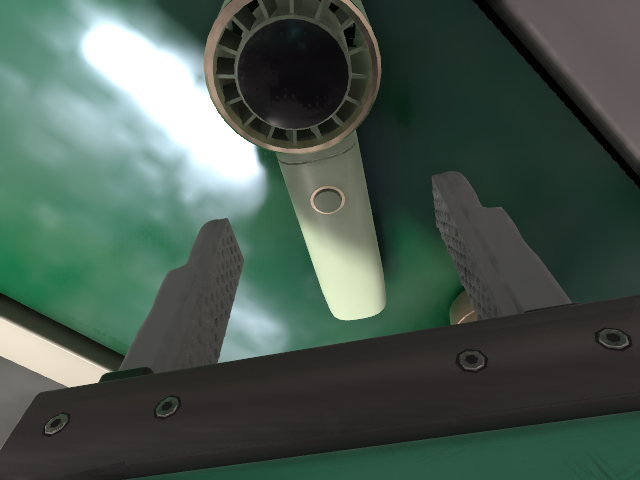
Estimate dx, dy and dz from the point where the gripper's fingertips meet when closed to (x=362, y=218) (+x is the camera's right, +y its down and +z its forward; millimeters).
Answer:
(13, -1, 16)

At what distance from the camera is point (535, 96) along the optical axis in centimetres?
19.0

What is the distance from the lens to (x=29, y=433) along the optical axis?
7.8cm

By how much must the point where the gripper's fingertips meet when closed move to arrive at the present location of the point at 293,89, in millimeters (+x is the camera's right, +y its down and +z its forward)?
(-13, -39, -27)

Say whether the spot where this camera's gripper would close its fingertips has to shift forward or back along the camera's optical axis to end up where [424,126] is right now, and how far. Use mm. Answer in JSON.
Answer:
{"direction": "forward", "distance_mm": 33}

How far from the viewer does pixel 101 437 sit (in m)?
0.073

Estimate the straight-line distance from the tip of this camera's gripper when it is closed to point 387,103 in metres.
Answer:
0.063

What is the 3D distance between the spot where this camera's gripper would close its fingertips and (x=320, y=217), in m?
0.013

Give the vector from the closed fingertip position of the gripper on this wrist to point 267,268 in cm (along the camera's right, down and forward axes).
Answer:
(-3.2, 2.2, 7.3)

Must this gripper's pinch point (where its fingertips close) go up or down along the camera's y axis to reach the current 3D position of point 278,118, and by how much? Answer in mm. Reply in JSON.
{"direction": "up", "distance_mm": 32}

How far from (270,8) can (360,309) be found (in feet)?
0.452

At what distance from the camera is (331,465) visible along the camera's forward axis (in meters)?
0.060

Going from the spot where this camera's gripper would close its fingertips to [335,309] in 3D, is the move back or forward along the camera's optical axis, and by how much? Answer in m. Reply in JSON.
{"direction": "forward", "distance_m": 0.054}

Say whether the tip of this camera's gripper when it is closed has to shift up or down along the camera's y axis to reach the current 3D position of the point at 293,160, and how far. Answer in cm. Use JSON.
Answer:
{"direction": "up", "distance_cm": 2.1}

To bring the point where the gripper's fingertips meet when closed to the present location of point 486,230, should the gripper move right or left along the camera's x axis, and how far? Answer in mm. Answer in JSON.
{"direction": "right", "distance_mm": 39}

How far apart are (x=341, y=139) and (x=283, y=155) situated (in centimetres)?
2.3

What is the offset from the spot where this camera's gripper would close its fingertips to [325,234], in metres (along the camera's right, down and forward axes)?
(-0.002, 0.005, 0.019)

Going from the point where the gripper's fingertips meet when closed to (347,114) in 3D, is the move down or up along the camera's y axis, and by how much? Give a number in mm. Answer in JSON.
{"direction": "up", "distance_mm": 35}

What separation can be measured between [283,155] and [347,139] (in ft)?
0.077

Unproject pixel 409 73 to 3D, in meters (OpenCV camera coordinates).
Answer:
(0.037, -0.069, 0.186)
